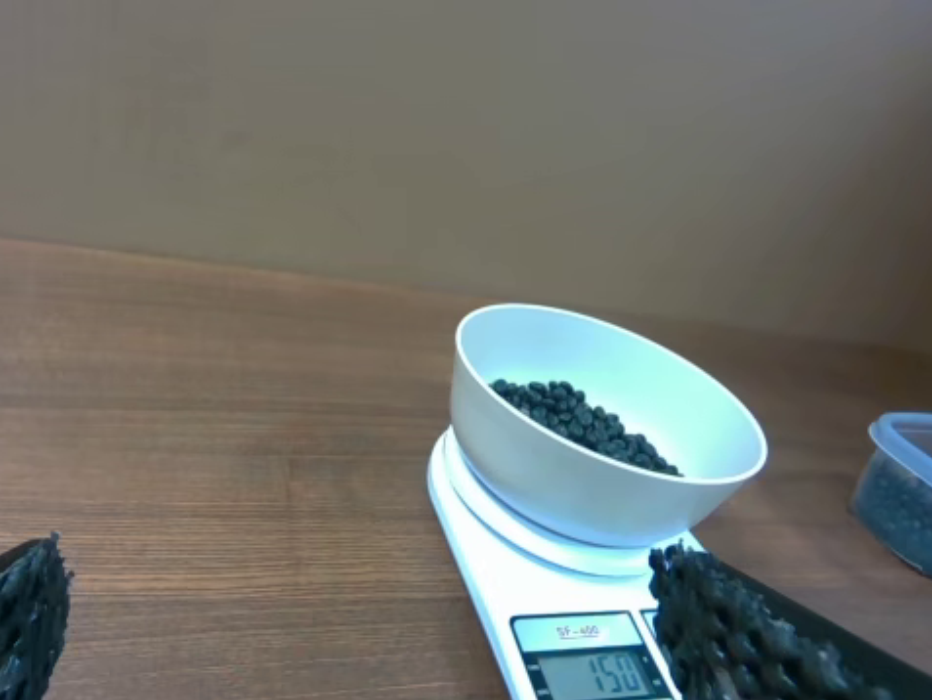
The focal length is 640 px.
Looking at the white bowl, how wide is it? [cm]
13.5
What's the camera's distance to the scale? [cm]
30.9
